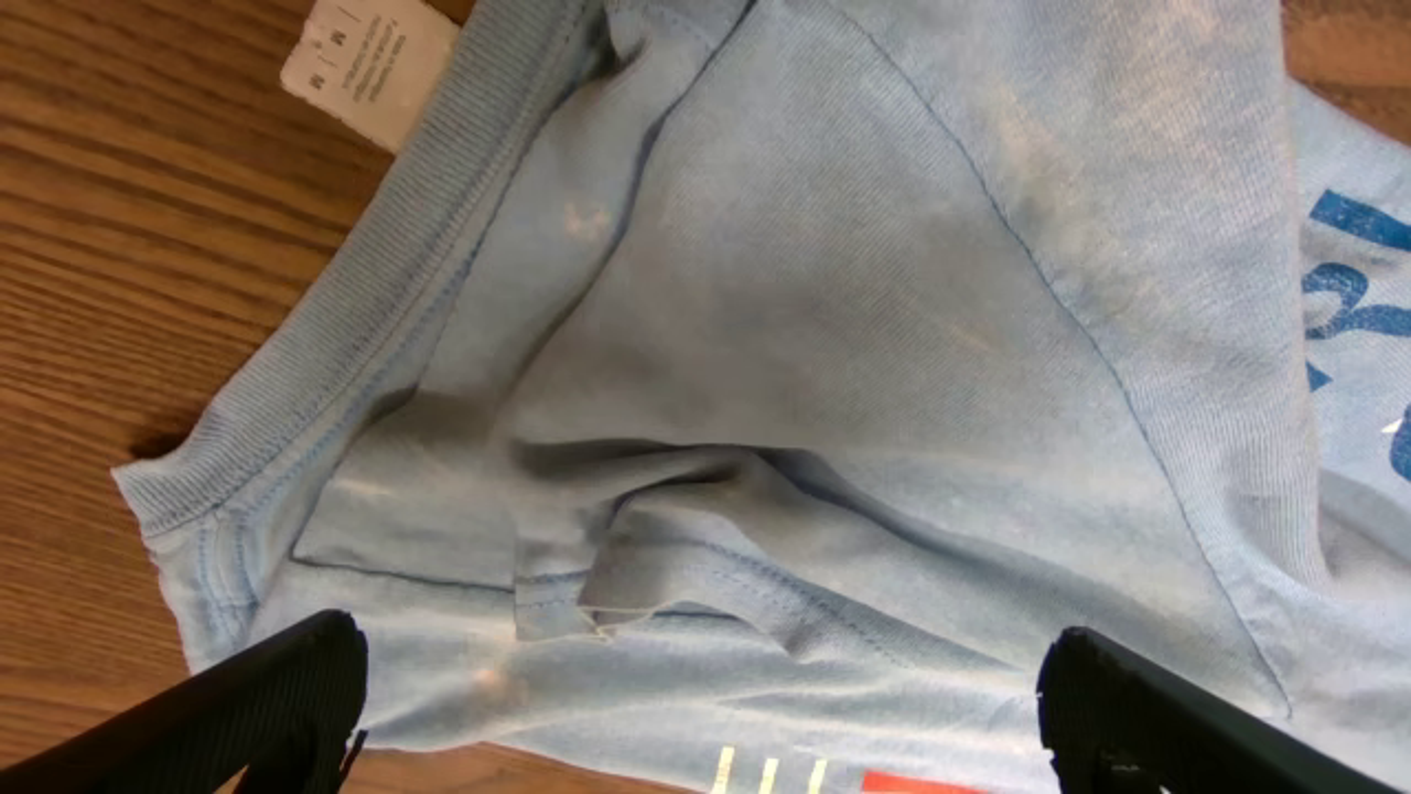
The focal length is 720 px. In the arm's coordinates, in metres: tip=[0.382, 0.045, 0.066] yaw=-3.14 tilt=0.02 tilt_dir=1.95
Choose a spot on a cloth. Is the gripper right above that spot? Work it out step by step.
Cloth: at (834, 356)
Where the gripper would land: (703, 402)
Offset right in the image: about 0.027 m
Offset up in the image: about 0.014 m
Image right, in the arm's axes = (cos(yaw), sin(yaw)) = (cos(-3.14), sin(-3.14)) = (-1.000, -0.002)
Image up, in the arm's axes = (-sin(yaw), cos(yaw)) = (0.002, -1.000)
Move = offset right * image right + offset up * image up = 0.027 * (-1.000, -0.002) + 0.014 * (0.002, -1.000) = (-0.027, -0.014) m
Goal = tip + move = (0.382, 0.045) + (-0.027, -0.014) = (0.355, 0.031) m
Distance to move = sqrt((-0.027)^2 + (-0.014)^2) = 0.030 m
Lined up (within 0.02 m)? 0.030 >= 0.02, so no
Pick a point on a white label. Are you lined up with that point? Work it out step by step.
White label: at (369, 58)
Where the gripper would land: (703, 402)
Offset right in the image: about -0.061 m
Offset up in the image: about 0.069 m
Image right, in the arm's axes = (cos(yaw), sin(yaw)) = (cos(-3.14), sin(-3.14)) = (-1.000, -0.002)
Image up, in the arm's axes = (-sin(yaw), cos(yaw)) = (0.002, -1.000)
Move = offset right * image right + offset up * image up = -0.061 * (-1.000, -0.002) + 0.069 * (0.002, -1.000) = (0.061, -0.069) m
Goal = tip + move = (0.382, 0.045) + (0.061, -0.069) = (0.443, -0.024) m
Distance to move = sqrt(0.061^2 + (-0.069)^2) = 0.092 m
Lined up (within 0.02 m)? 0.092 >= 0.02, so no
